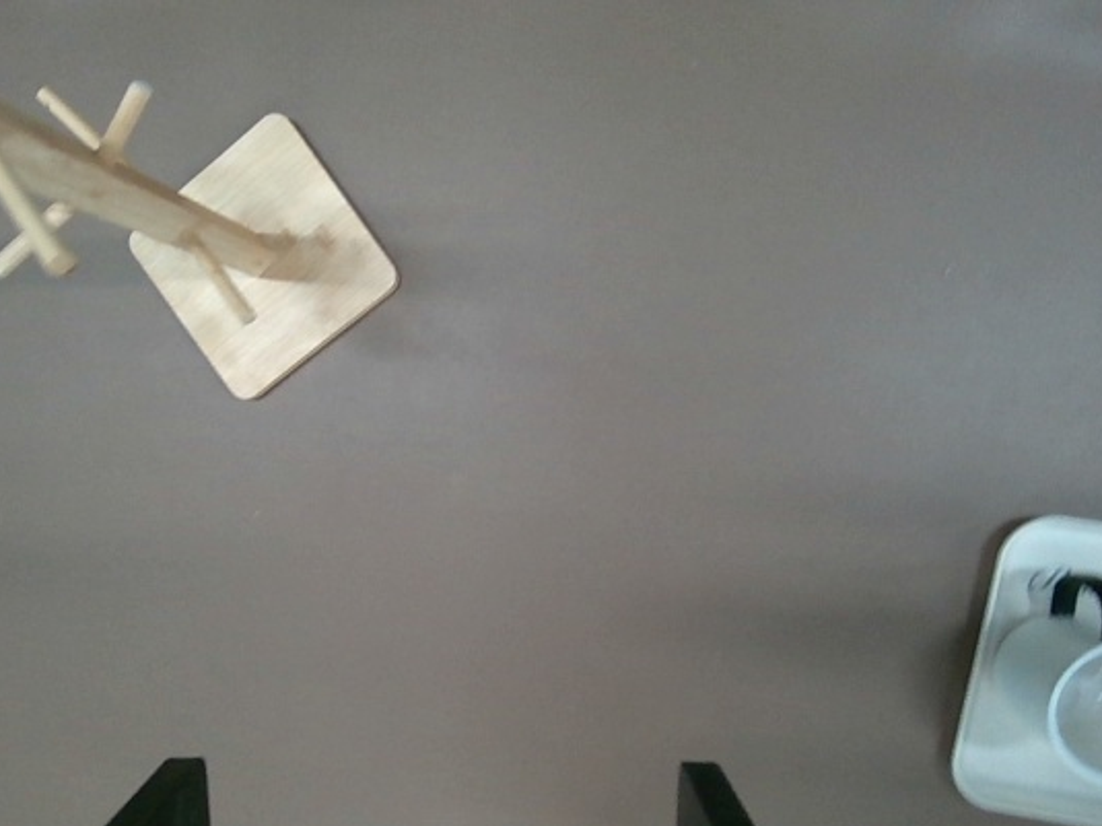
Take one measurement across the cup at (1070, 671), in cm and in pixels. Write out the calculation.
True span ≈ 13.4 cm
Endpoints: (1070, 575), (1070, 767)
Span in the image = 767 - 575 = 192 px
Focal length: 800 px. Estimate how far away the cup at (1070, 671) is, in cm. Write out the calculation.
Depth = focal length * true span / span in the image = 800 * 13.4 / 192 = 55.8 cm
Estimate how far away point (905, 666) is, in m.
0.596
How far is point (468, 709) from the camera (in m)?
0.644
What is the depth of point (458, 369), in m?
0.614
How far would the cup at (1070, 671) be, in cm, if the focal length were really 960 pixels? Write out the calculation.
Depth = focal length * true span / span in the image = 960 * 13.4 / 192 = 67.0 cm
